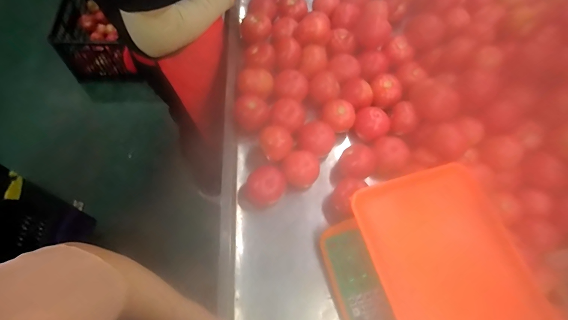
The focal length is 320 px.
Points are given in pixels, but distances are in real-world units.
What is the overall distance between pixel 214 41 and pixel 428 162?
1.823 ft

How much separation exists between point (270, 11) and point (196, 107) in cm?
29.5

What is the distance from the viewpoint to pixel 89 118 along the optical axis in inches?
58.98

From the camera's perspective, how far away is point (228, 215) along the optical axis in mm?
601

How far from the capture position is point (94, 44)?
143.4cm

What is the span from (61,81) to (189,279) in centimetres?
115.1

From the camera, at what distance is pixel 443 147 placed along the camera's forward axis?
60.2 cm

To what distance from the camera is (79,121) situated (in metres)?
1.499

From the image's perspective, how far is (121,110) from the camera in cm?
151.0

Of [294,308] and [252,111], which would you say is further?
[252,111]

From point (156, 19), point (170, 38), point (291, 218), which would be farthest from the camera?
point (291, 218)

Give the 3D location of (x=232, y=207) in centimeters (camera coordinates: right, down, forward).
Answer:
(-9.8, 9.0, 61.0)

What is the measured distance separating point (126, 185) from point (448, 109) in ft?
4.608

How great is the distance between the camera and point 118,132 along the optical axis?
1.520 m

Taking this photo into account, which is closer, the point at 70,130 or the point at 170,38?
the point at 170,38

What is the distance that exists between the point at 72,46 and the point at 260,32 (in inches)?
45.57

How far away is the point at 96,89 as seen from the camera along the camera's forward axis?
5.244 feet

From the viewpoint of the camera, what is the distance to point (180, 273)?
1379 millimetres

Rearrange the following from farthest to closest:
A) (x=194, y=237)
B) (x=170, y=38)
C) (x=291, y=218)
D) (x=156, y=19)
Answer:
(x=194, y=237) > (x=291, y=218) > (x=170, y=38) > (x=156, y=19)

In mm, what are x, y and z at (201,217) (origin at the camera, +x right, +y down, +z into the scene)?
(-376, 261, 1465)

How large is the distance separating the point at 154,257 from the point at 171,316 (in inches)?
43.83

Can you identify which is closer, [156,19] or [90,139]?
[156,19]

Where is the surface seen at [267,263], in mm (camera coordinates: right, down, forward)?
(-31, 192, 598)
